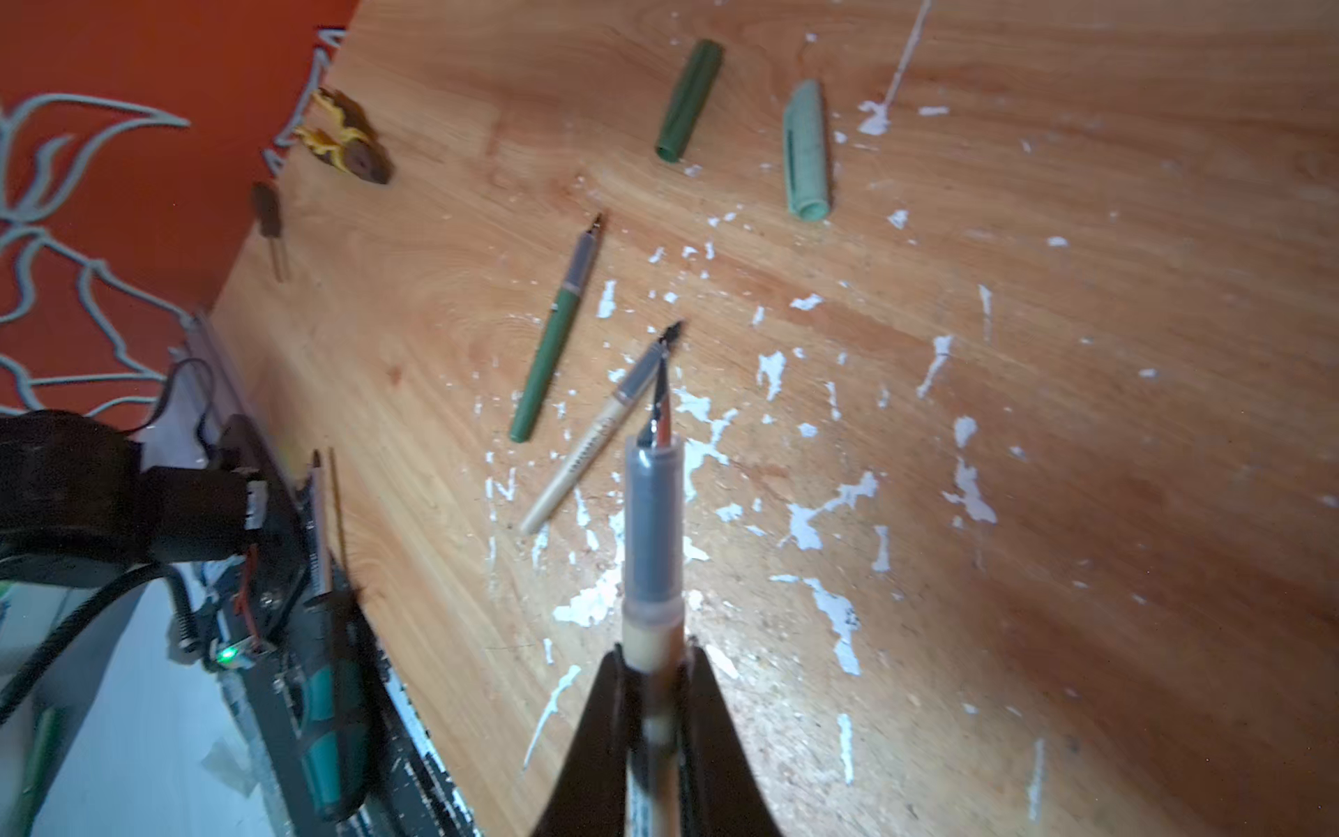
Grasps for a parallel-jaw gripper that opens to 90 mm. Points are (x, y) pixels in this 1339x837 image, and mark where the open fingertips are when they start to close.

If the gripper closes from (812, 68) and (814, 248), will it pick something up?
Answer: Yes

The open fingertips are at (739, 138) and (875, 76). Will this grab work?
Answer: Yes

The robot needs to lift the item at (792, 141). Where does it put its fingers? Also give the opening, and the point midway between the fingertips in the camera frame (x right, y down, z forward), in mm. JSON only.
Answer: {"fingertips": [[796, 82], [817, 241]], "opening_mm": 78, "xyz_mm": [67, -101, 205]}

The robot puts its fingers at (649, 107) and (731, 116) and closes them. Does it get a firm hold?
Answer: Yes

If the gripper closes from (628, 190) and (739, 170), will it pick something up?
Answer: No

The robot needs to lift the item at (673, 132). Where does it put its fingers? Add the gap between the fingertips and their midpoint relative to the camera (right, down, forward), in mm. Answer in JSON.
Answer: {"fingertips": [[663, 103], [720, 106]], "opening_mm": 35, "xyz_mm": [19, -145, 242]}

